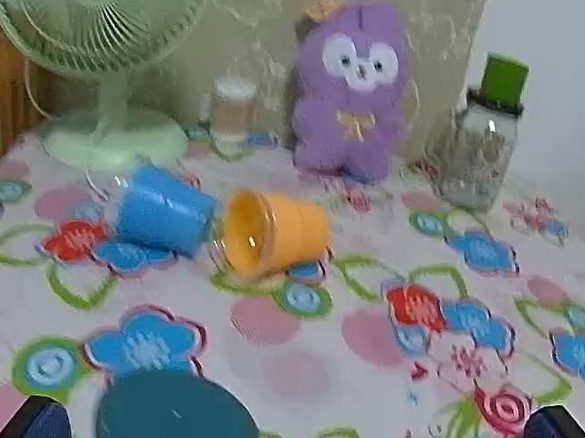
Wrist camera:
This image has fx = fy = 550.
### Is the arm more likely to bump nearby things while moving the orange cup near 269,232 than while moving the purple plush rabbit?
no

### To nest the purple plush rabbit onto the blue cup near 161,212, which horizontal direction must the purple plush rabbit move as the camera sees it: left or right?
left

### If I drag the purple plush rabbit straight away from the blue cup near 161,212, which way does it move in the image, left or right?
right

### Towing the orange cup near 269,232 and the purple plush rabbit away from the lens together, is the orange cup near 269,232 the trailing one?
yes

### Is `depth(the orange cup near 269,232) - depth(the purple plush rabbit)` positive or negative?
negative

